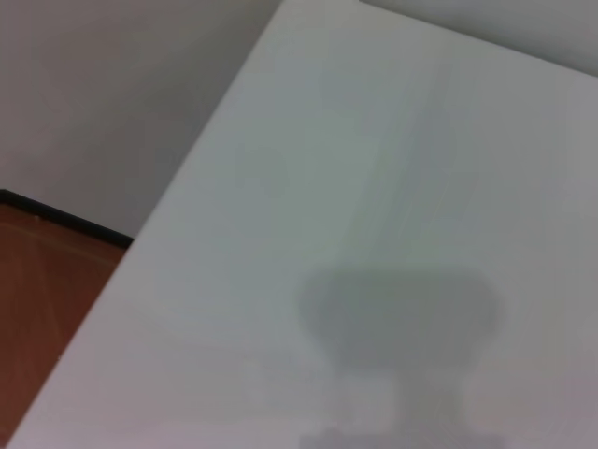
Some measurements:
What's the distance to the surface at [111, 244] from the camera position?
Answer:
roughly 100.8 centimeters
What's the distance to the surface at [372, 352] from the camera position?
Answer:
roughly 28.9 centimeters
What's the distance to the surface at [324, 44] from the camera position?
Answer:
roughly 38.6 centimeters
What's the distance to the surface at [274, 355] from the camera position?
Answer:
roughly 28.7 centimeters
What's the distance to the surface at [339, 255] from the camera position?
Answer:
roughly 31.4 centimeters
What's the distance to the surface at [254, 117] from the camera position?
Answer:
roughly 35.5 centimeters
